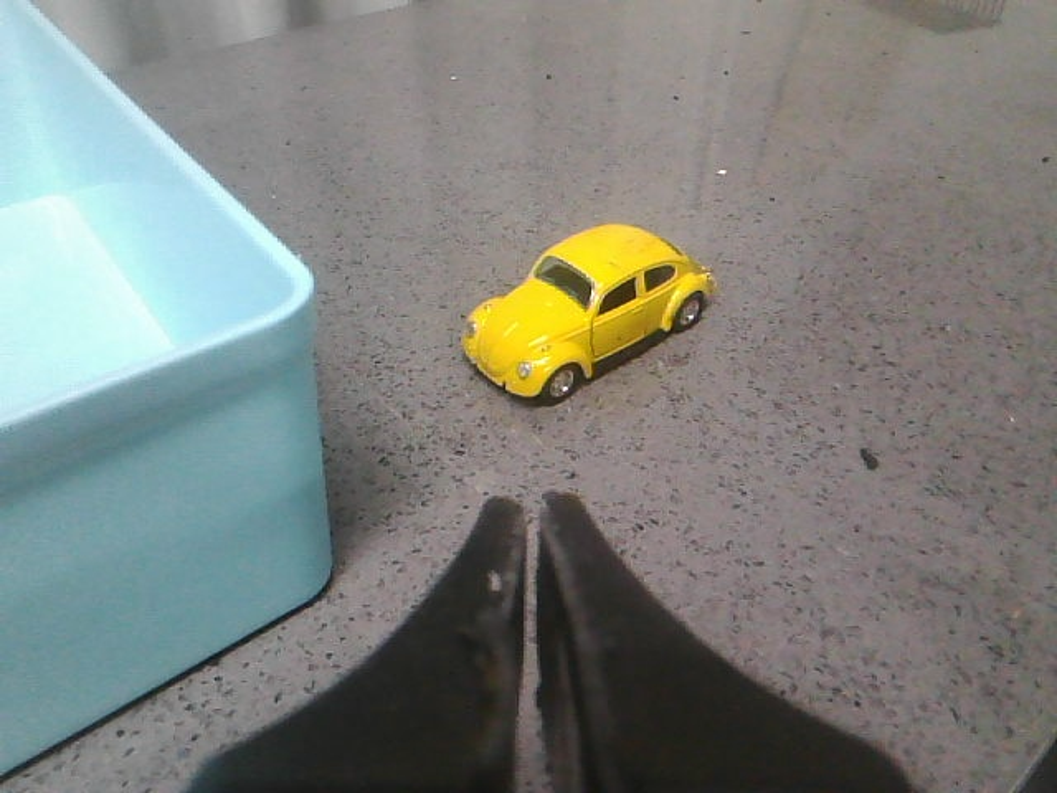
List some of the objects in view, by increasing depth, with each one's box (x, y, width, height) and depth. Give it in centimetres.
light blue plastic bin: [0, 0, 330, 773]; 17.4 cm
yellow toy car: [462, 225, 255, 176]; 29.6 cm

